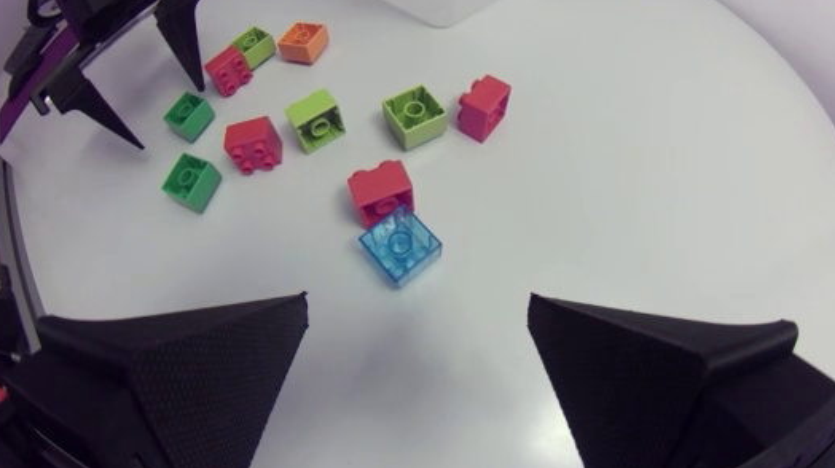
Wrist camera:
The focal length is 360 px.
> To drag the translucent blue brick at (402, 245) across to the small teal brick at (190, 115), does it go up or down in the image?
up
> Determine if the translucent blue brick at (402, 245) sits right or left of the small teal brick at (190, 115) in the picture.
right
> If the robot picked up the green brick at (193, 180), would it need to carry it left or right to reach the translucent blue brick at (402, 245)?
right
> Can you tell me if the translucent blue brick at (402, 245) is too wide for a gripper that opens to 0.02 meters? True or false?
true
